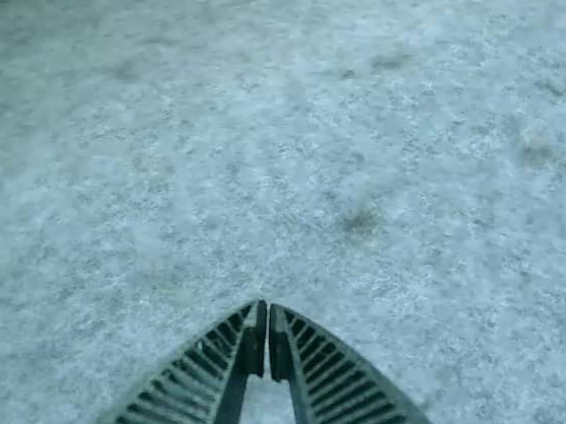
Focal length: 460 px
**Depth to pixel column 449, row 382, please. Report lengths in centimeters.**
16.7 centimetres.

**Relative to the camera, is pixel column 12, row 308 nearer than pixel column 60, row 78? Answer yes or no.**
Yes.

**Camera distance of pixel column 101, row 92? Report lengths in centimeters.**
26.0 centimetres.

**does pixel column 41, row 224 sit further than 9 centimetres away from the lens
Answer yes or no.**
Yes.

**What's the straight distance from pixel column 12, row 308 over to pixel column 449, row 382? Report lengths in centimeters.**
17.6 centimetres.

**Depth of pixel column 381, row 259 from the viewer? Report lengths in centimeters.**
19.6 centimetres.

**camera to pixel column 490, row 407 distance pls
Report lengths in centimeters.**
16.2 centimetres.

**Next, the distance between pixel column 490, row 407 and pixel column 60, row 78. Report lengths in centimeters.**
27.0 centimetres.

